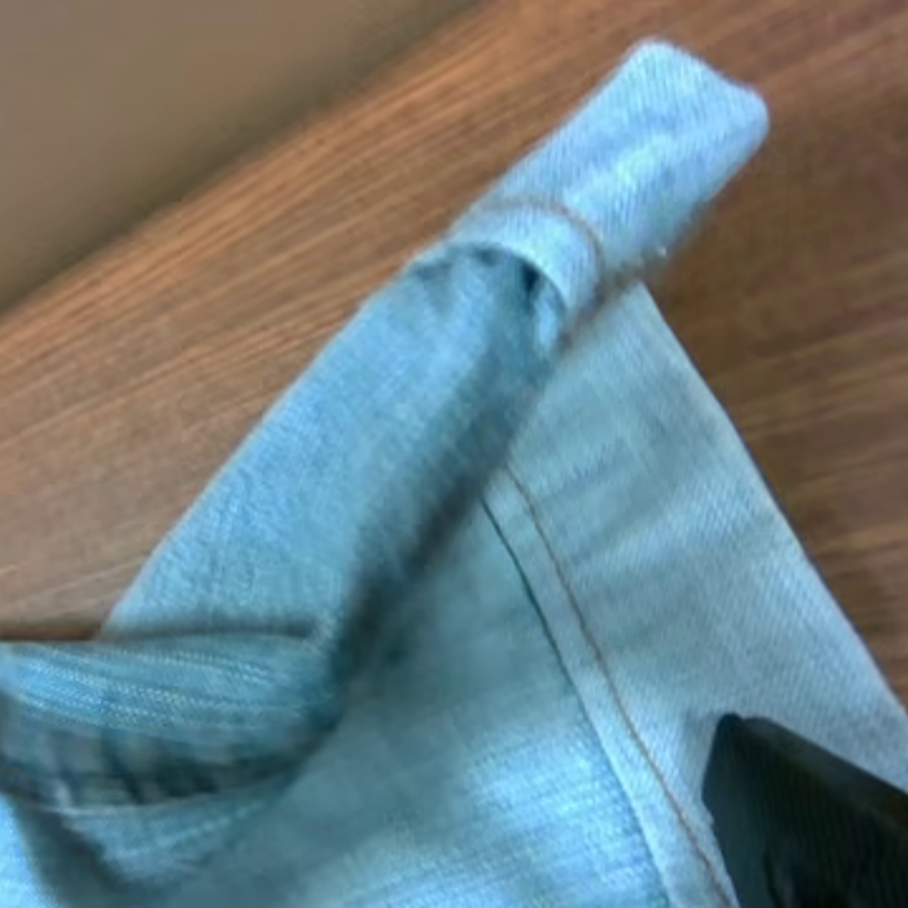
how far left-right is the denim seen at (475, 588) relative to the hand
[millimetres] Right by 21 mm
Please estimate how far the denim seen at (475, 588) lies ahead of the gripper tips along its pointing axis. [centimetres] Approximately 3.2 cm
